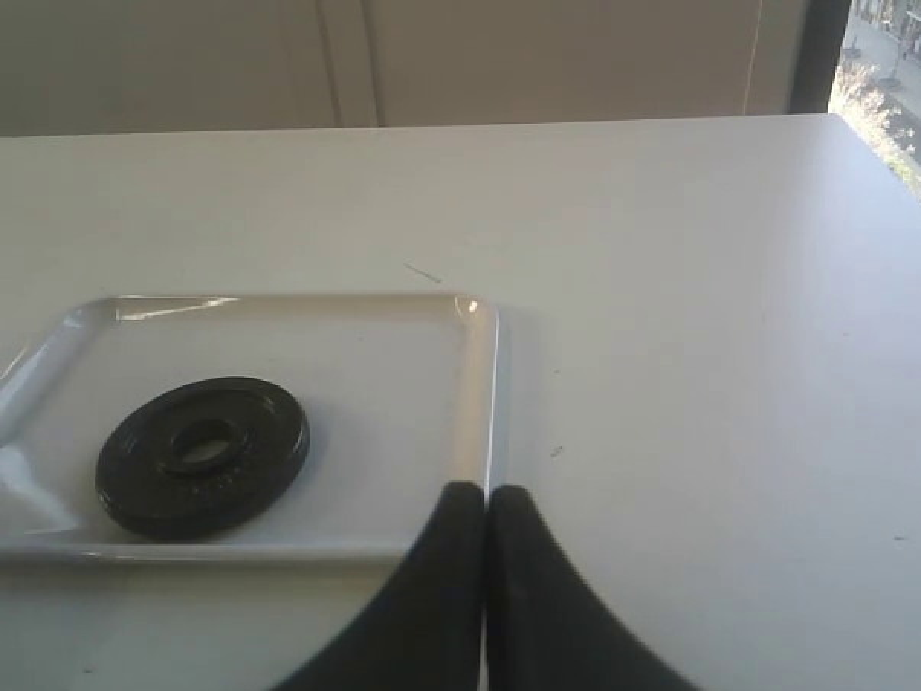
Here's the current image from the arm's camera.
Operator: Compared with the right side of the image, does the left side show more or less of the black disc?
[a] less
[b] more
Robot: b
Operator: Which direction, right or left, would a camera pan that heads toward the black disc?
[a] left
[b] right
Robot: a
